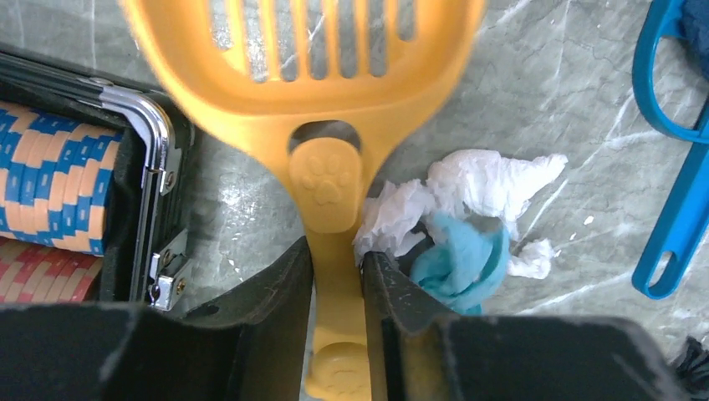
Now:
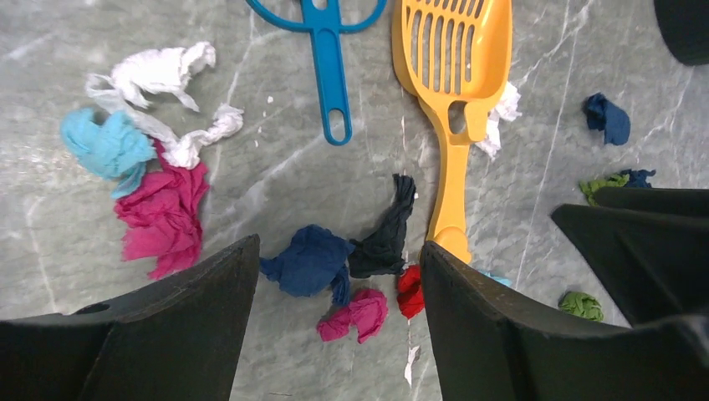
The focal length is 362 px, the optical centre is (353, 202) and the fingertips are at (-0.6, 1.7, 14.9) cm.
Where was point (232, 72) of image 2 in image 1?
[562, 179]
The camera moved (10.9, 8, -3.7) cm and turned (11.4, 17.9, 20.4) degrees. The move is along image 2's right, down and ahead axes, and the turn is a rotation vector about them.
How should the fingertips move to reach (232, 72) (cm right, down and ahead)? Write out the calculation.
Same point in image 1: (562, 179)
Lens distortion: small
Corrected for the turn = (562, 179) rotated by (-11.4, -17.9, -20.4) degrees = (425, 204)
Shift in x = 425 - 232 = 193 px
Pixels from centre = 425 - 353 = 72 px
Depth = (focal length * move right - pixels from centre * move ahead) / shift = (362 * 10.9 - 72 * (-3.7)) / 193 = (3945.8 - (-266.4)) / 193 = 4212.2 / 193 = 21.8 cm
Right of the camera: about -7.4 cm
Down from the camera: about -8.0 cm
From the fingertips = (right, down, depth) - fingertips = (-7.4, -8.0, 21.8) - (-0.6, 1.7, 14.9) = (-6.8, -9.7, 6.9) cm
Between the fingers? no
